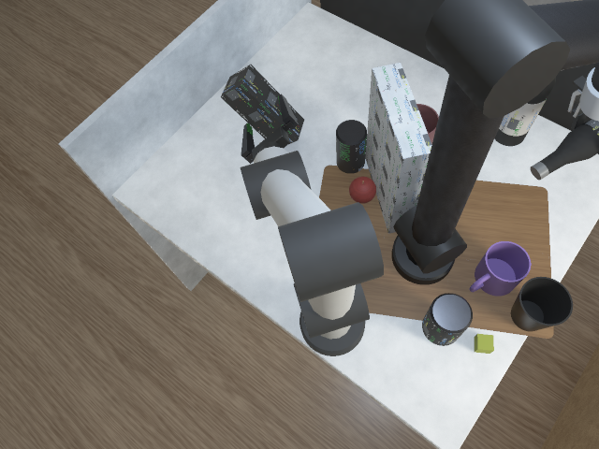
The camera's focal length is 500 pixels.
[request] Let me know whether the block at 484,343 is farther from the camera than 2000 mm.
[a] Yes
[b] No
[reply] [b]
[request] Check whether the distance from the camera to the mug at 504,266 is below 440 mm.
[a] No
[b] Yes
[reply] [a]
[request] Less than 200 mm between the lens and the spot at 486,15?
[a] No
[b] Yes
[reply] [a]
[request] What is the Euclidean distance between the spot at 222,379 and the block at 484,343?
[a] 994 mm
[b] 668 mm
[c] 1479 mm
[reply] [a]
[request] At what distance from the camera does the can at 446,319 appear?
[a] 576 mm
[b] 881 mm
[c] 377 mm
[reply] [b]
